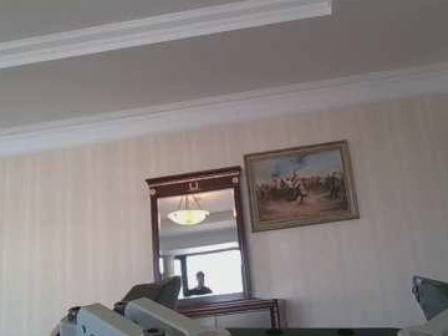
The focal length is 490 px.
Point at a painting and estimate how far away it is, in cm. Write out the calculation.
Location: (300, 186)
Edges: (250, 193), (352, 179)
Size in pixels = sqrt((352 - 250)**2 + (193 - 179)**2) = 103 px
Physical size ~ 77.1 cm
Depth = focal length * physical size / size in pixels = 490 * 77.1 / 103 = 366.8 cm
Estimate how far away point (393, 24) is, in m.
3.140
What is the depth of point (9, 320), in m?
3.636
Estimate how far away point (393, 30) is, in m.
3.208
